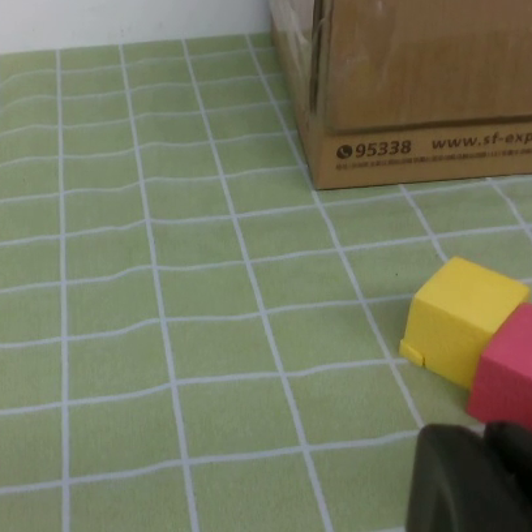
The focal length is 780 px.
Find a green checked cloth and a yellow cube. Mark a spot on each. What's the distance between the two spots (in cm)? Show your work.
Green checked cloth: at (158, 387), depth ≈ 34.2 cm
Yellow cube: at (462, 307), depth ≈ 32.1 cm
Offset in the image plane ≈ 12.9 cm
Depth offset = 34.2 - 32.1 = 2.1 cm
Straight-line distance = √(offset in the image plane² + depth offset²) = √(12.9² + 2.1²) = 13.1 cm
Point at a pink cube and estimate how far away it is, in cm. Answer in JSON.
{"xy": [528, 385], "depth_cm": 29.5}
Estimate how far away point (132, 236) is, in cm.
42.5
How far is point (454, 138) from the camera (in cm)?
42.7
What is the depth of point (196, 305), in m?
0.380
